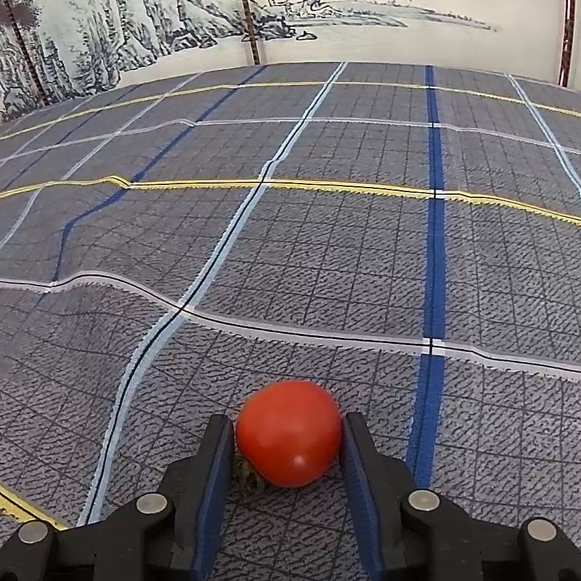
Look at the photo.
The red tomato measures 3.0 cm across.
Relative to the camera, the red tomato sits at a depth of 10.3 cm.
